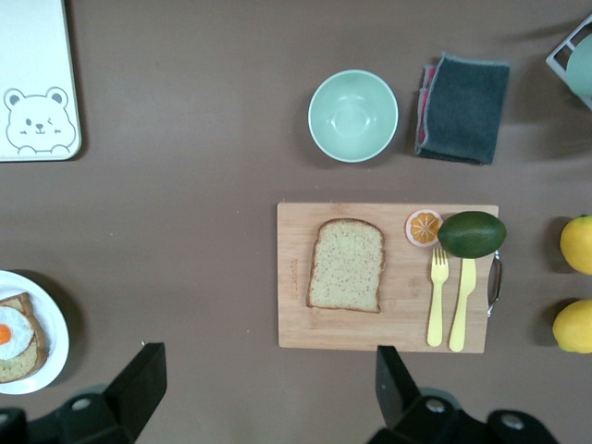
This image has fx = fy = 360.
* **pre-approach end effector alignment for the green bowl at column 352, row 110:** Right by 9.3 cm, up by 18.1 cm.
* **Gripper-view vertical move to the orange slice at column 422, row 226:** Up.
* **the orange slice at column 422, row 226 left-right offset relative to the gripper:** Right by 19.9 cm.
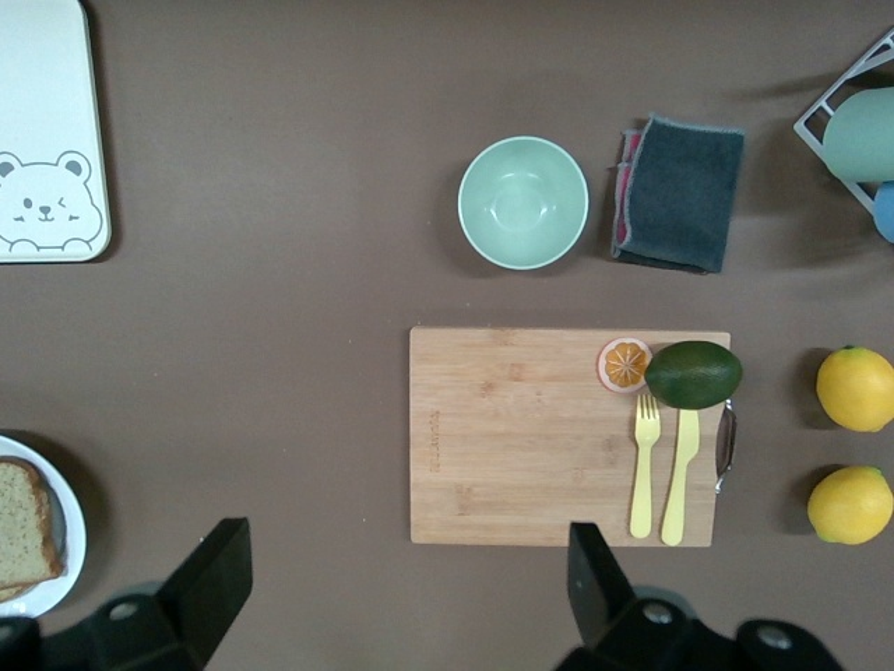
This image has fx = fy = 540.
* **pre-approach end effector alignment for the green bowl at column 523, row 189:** Right by 8.6 cm, up by 16.2 cm.
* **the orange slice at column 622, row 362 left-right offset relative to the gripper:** Right by 19.0 cm.
